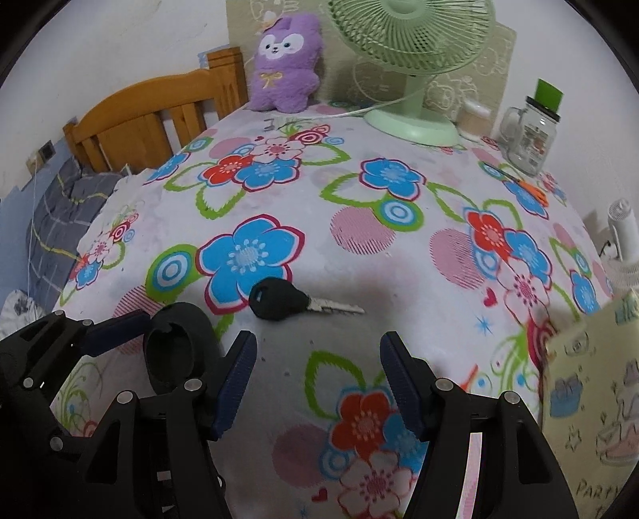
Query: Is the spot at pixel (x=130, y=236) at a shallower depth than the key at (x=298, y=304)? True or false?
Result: False
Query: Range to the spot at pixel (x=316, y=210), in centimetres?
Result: The depth is 21.3 centimetres.
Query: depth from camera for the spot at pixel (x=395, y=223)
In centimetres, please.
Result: Its depth is about 20.3 centimetres.
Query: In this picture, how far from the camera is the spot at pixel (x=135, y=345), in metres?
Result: Close to 0.138 metres.
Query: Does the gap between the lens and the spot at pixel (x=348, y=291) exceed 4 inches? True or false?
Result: True
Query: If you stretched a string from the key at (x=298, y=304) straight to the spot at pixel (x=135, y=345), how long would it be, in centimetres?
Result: About 12.6 centimetres.
